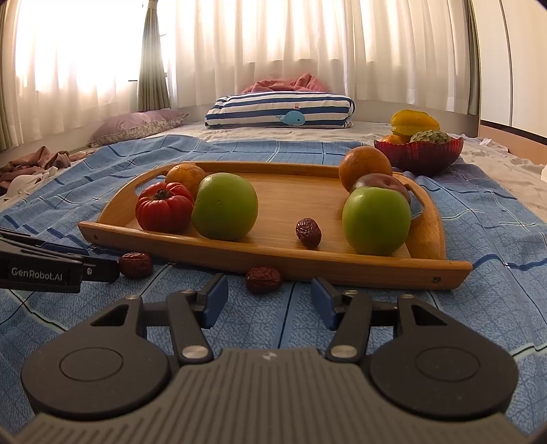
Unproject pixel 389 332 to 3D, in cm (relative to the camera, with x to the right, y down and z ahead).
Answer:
(6.7, 6.4, 12.1)

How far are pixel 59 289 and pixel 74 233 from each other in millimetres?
183

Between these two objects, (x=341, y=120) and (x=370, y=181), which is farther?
(x=341, y=120)

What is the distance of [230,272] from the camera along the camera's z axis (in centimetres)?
19.8

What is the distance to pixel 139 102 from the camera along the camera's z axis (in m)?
1.50

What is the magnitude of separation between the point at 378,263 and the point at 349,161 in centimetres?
16.2

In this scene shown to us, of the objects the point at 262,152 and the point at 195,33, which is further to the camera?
the point at 195,33

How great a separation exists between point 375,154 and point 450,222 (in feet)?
0.41

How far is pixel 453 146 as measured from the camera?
407 millimetres

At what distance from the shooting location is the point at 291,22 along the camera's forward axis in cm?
132.0

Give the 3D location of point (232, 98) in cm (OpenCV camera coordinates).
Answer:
(-19.0, -61.0, 119.7)

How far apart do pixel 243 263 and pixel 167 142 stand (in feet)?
1.94

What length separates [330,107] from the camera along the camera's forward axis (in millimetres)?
1017

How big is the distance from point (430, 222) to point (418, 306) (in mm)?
160

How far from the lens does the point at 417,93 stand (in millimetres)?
1312

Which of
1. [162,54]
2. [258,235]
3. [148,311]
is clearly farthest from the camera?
[162,54]

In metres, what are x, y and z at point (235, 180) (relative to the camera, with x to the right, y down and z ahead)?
(-0.029, -0.032, 0.213)

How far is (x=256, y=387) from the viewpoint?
0.148 feet

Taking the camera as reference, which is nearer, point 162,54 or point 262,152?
point 262,152

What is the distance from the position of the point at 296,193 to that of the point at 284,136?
0.58 m

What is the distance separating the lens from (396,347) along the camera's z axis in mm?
54

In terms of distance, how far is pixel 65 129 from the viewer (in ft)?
3.29

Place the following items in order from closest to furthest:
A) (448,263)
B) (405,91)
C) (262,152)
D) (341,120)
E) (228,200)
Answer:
(448,263)
(228,200)
(262,152)
(341,120)
(405,91)
